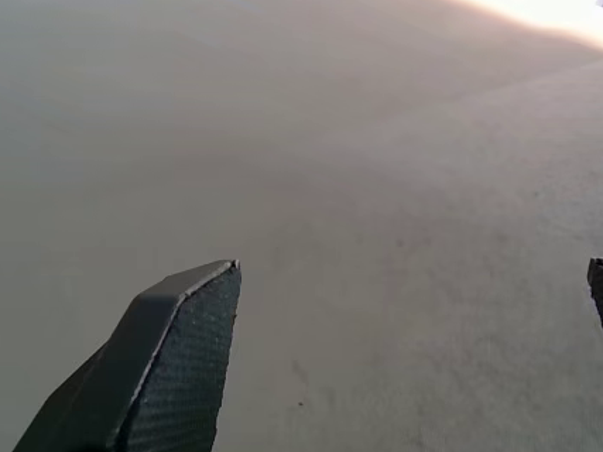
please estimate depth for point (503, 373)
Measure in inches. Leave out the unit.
6.9
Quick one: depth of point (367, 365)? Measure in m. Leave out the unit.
0.177
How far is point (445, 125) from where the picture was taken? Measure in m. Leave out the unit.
0.338
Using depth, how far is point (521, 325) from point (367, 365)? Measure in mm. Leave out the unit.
61
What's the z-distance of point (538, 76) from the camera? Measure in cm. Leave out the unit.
42.9
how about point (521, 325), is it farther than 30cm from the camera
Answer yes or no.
no
